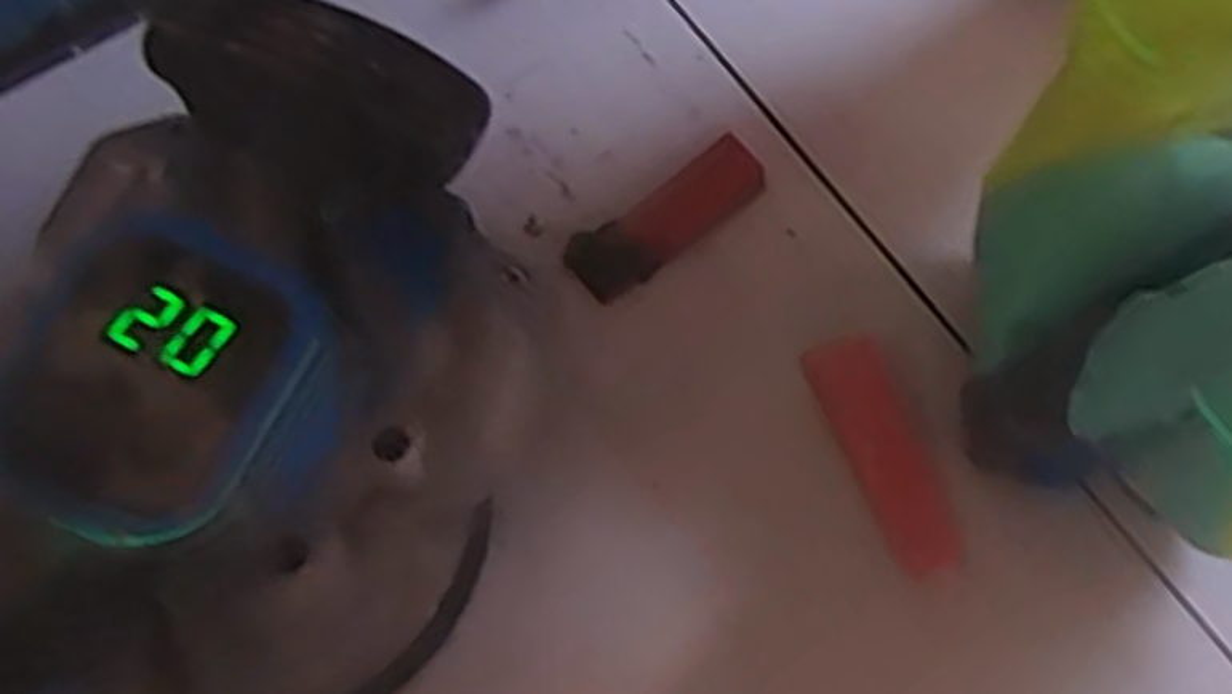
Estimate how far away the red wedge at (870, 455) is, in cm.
37.2
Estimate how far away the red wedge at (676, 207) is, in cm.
39.3
